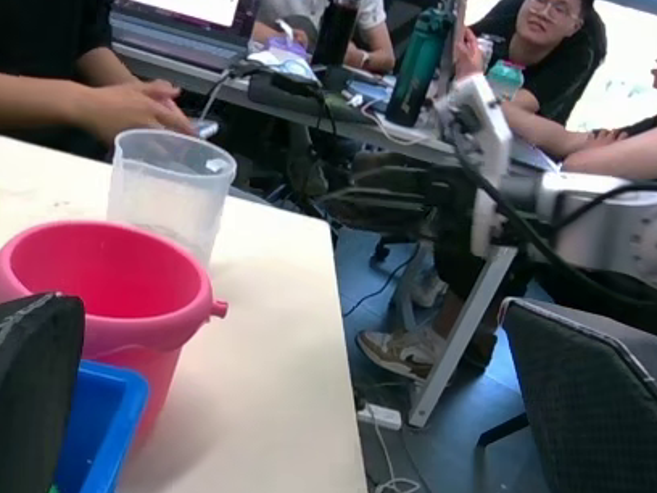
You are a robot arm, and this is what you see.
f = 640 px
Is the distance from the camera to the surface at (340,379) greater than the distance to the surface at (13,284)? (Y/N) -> Y
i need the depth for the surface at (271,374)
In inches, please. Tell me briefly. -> It's about 18.2 inches away.
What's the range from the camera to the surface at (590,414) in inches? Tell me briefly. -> About 3.1 inches from the camera.
